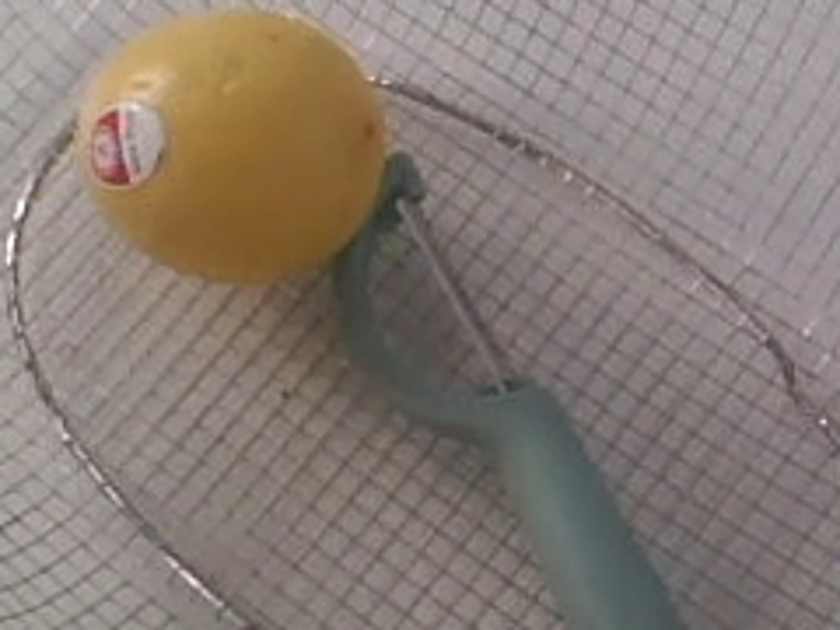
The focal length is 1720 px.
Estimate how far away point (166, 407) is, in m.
0.382
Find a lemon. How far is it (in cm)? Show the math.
Pixel: (232, 124)
Edges: (80, 113), (379, 173)
Span in pixels = √((379 - 80)² + (173 - 113)²) = 305 px
Real span ≈ 5.9 cm
Depth = focal length × real span / span in pixels = 1720 × 5.9 / 305 = 33.3 cm
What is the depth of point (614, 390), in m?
0.375
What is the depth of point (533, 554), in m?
0.363
